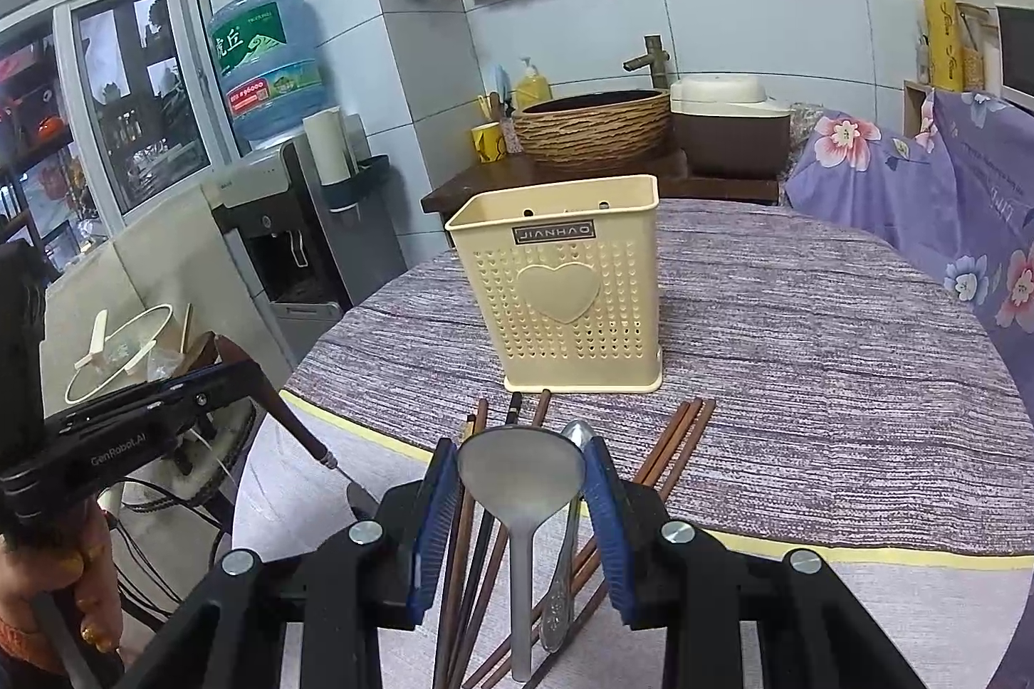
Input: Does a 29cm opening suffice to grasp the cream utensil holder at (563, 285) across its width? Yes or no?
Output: Yes.
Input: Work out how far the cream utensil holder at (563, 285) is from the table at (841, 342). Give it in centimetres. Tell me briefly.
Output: The distance is about 26.2cm.
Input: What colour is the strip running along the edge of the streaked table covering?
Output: Yellow.
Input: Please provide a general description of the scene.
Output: A gripper holds a metal spoon above a cloth-covered table on which chopsticks and other cutlery lie before a cream perforated holder. Behind the table are a basin with a tap, a water dispenser carrying a large bottle, and a tiled wall. A second gripper, held by a hand at the left, grasps another utensil with a dark handle.
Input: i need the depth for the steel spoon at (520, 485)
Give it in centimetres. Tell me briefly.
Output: The depth is 12.2cm.
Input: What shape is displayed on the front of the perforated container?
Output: A heart.
